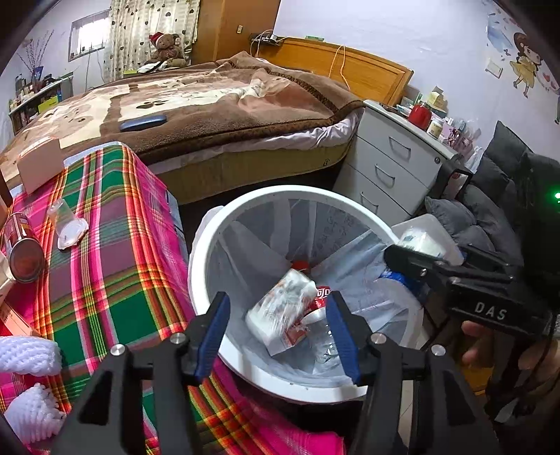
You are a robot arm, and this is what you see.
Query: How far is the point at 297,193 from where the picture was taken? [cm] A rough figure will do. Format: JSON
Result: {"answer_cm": 26}
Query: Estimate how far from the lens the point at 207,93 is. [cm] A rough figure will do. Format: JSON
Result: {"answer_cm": 73}
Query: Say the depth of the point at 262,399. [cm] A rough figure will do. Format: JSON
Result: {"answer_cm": 16}
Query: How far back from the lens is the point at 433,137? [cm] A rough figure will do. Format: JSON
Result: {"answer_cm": 53}
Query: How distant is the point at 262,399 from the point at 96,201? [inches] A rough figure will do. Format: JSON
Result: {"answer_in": 11}
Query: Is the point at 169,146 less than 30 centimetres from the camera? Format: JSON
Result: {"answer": false}
